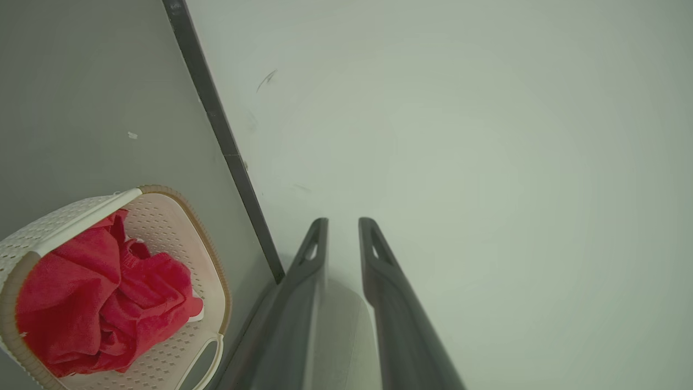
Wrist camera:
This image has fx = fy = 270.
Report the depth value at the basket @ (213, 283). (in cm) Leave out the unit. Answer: 44.3
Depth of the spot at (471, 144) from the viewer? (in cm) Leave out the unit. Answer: 50.9
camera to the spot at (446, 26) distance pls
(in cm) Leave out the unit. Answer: 41.9
